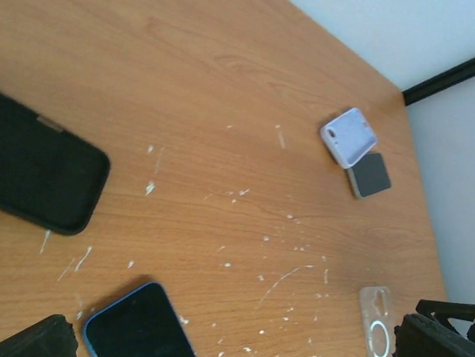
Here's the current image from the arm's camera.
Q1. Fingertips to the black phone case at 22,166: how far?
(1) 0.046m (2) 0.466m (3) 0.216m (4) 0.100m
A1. 3

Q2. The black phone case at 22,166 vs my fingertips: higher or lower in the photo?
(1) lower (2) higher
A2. 2

